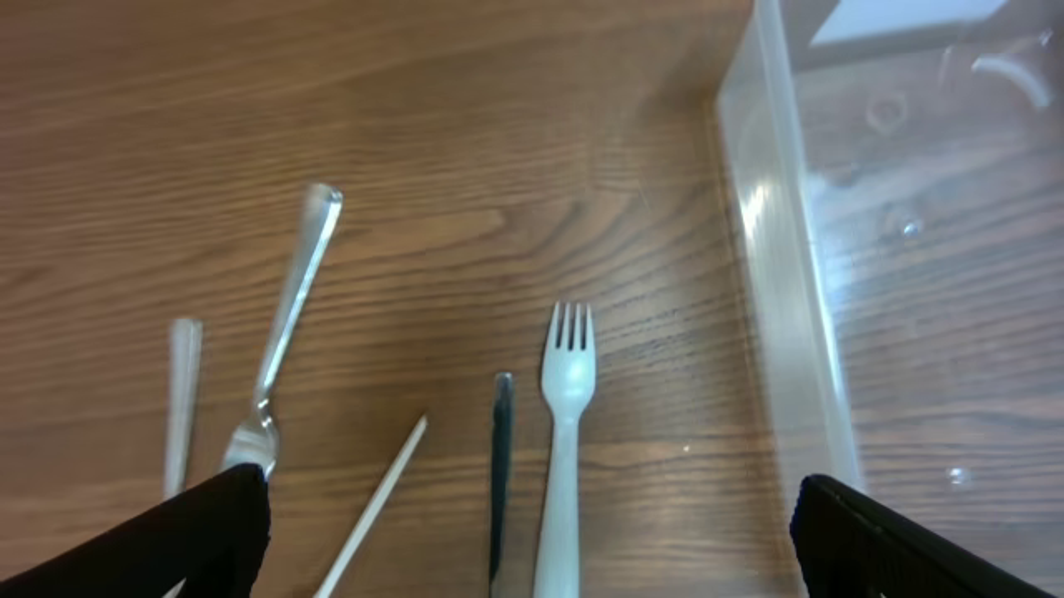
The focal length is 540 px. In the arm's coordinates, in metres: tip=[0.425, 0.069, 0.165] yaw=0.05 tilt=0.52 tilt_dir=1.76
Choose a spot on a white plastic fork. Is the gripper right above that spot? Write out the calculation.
White plastic fork: at (567, 382)
Going straight down, the gripper lands at: (557, 392)
Offset right in the image ≈ 0.005 m
Offset up in the image ≈ 0.005 m
Image right, in the arm's axes = (cos(yaw), sin(yaw)) = (cos(0.05), sin(0.05)) = (0.999, 0.050)
Image up, in the arm's axes = (-sin(yaw), cos(yaw)) = (-0.050, 0.999)
Move = offset right × image right + offset up × image up = 0.005 × (0.999, 0.050) + 0.005 × (-0.050, 0.999) = (0.005, 0.005) m
Goal = tip + move = (0.425, 0.069) + (0.005, 0.005) = (0.430, 0.074) m
Length of the move = √(0.005² + 0.005²) = 0.007 m
Lined up (within 0.02 m)? 0.007 < 0.02, so yes
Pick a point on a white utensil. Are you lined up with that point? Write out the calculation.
White utensil: at (368, 517)
Going straight down, the gripper lands at: (557, 392)
Offset right in the image ≈ -0.094 m
Offset up in the image ≈ -0.064 m
Image right, in the arm's axes = (cos(yaw), sin(yaw)) = (cos(0.05), sin(0.05)) = (0.999, 0.050)
Image up, in the arm's axes = (-sin(yaw), cos(yaw)) = (-0.050, 0.999)
Move = offset right × image right + offset up × image up = -0.094 × (0.999, 0.050) + (-0.064) × (-0.050, 0.999) = (-0.091, -0.069) m
Goal = tip + move = (0.425, 0.069) + (-0.091, -0.069) = (0.334, 0.000) m
Length of the move = √((-0.091)² + (-0.069)²) = 0.114 m
Lined up (within 0.02 m)? 0.114 ≥ 0.02, so no
